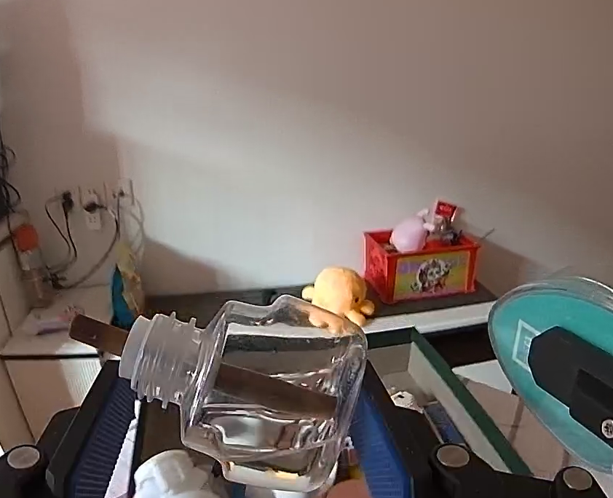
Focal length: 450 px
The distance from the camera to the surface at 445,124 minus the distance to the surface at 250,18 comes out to 0.21m.
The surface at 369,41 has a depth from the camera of 1.28m.
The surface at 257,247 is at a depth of 1.39m.
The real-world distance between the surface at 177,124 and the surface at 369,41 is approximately 0.64m.
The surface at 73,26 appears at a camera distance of 1.08m.
